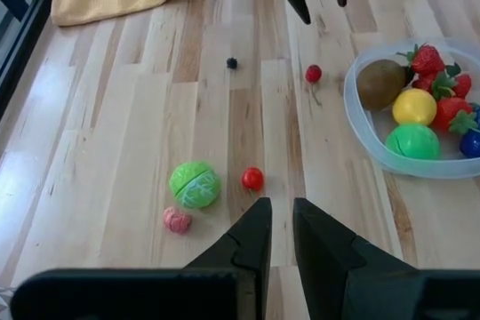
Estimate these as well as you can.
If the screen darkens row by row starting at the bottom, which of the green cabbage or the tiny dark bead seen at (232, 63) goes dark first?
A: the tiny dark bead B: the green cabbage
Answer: B
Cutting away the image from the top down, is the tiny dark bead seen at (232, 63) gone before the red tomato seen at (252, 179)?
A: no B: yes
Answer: B
